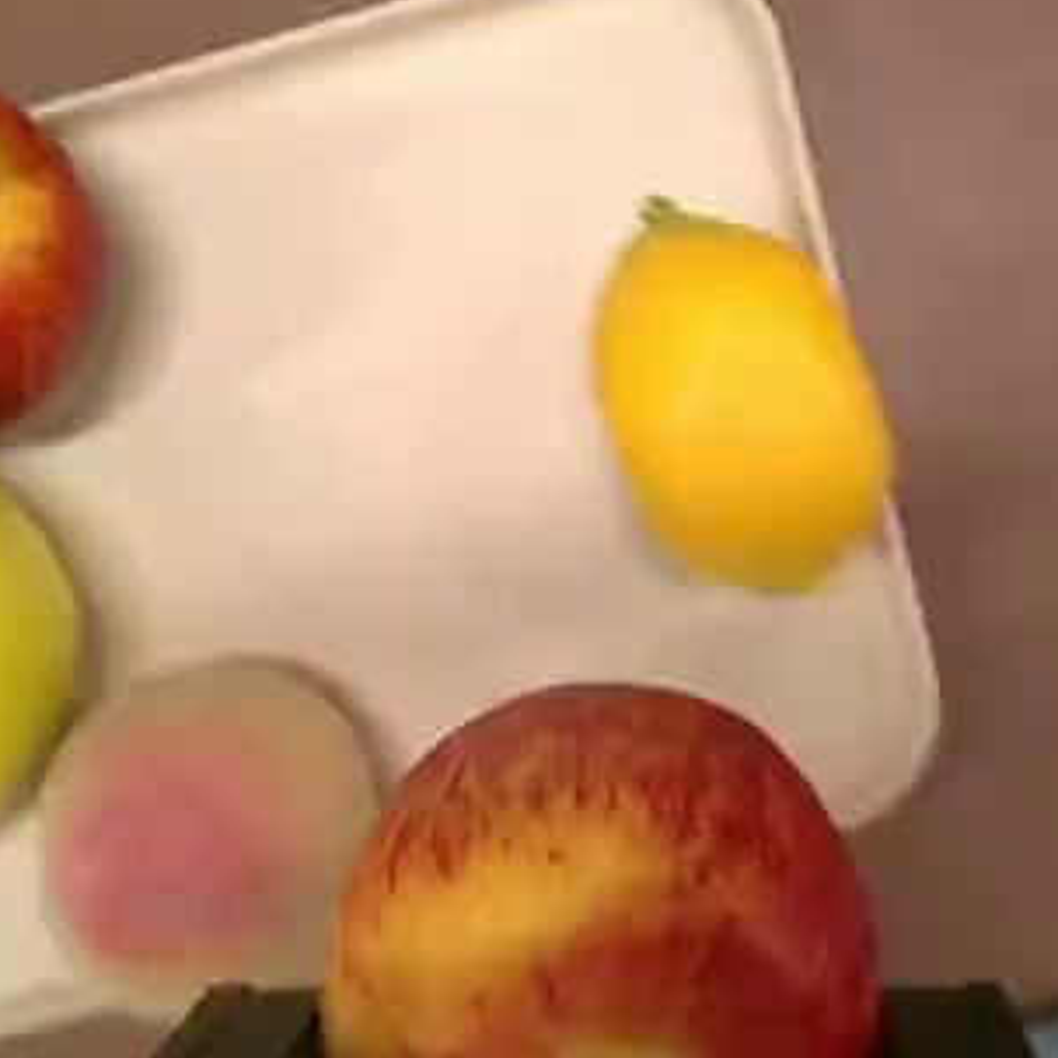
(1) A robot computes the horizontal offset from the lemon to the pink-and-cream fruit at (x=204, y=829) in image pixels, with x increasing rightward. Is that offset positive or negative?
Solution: negative
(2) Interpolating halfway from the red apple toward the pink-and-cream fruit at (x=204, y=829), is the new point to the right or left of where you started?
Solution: left
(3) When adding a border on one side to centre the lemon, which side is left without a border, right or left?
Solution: left
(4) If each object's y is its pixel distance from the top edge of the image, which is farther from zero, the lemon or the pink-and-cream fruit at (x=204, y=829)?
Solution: the pink-and-cream fruit
